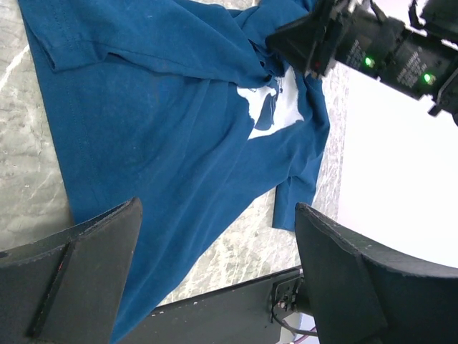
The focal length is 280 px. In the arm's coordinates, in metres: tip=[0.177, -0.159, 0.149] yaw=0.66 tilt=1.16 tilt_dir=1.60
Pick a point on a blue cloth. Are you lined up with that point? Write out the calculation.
Blue cloth: pixel (147, 82)
Where the gripper would land, going straight down: (91, 189)
Gap right in the picture ~ 0.055 m
Gap up in the picture ~ 0.098 m
Picture right, in the arm's axes = (cos(yaw), sin(yaw)) = (cos(0.66), sin(0.66)) = (0.790, 0.613)
Picture up, in the arm's axes = (-sin(yaw), cos(yaw)) = (-0.613, 0.790)
Move = gap right * picture right + gap up * picture up = 0.055 * (0.790, 0.613) + 0.098 * (-0.613, 0.790) = (-0.017, 0.111) m
Target = tip + move = (0.177, -0.159) + (-0.017, 0.111) = (0.160, -0.048) m
Length of the move = sqrt((-0.017)**2 + 0.111**2) = 0.112 m
Lined up (within 0.02 m)? 0.112 >= 0.02, so no
